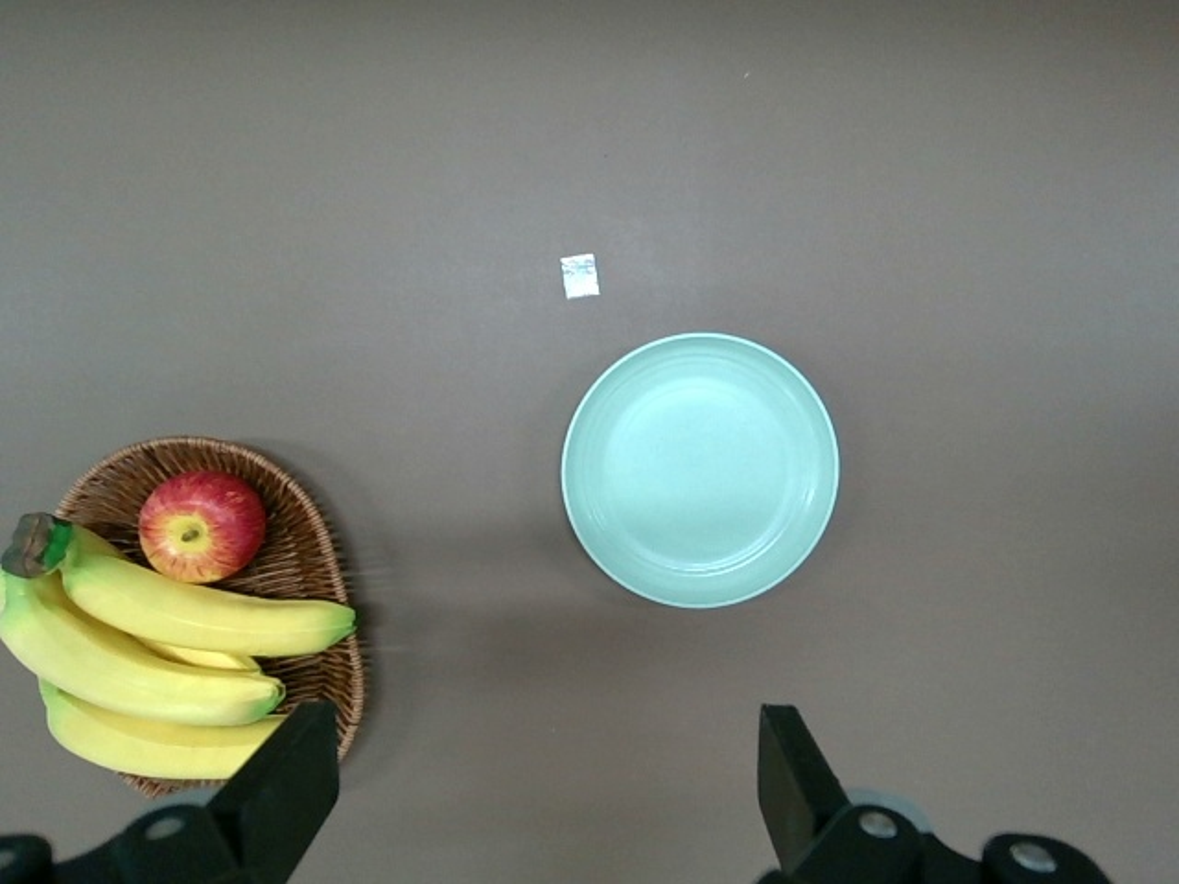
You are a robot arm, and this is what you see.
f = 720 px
**Where should a text box go to avoid covering the wicker basket at (297, 562), left or right?**
right

**Which side of the frame should the arm head for if it wants to touch the wicker basket at (297, 562): right or left?**
left

